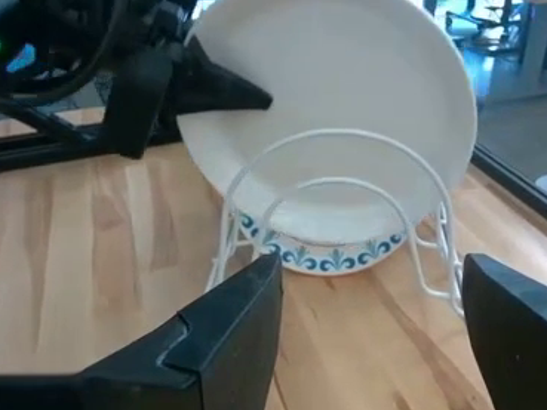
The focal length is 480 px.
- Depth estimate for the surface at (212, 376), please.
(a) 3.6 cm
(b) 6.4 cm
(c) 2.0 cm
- b
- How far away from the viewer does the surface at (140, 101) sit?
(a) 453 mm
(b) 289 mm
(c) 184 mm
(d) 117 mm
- b
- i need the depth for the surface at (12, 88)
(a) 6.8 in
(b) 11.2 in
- b
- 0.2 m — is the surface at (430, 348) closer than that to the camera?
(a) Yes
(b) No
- b
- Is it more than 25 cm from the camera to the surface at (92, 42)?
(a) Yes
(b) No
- a
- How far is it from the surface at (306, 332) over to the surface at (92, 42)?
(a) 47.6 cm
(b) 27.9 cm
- b
